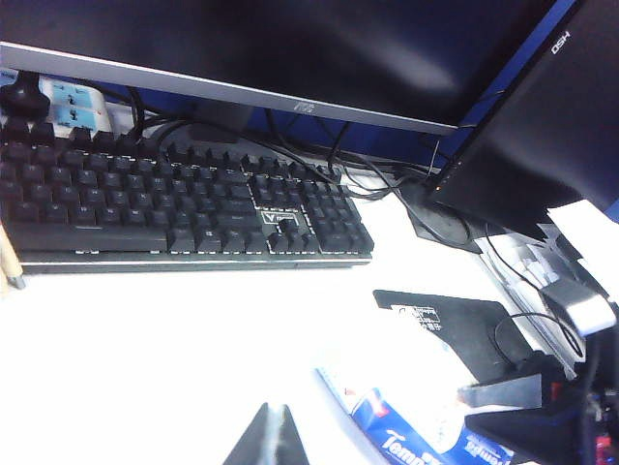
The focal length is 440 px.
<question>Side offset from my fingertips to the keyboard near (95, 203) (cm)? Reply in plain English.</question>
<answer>The off-center distance of the keyboard near (95, 203) from the gripper centerline is 17.1 cm left.</answer>
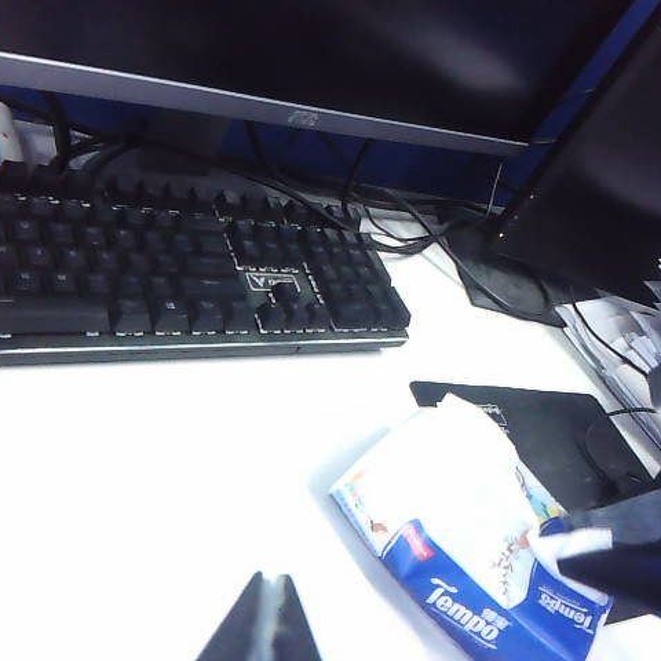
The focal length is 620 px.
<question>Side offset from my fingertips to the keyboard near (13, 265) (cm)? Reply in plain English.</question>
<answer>The off-center distance of the keyboard near (13, 265) from the gripper centerline is 17.2 cm left.</answer>
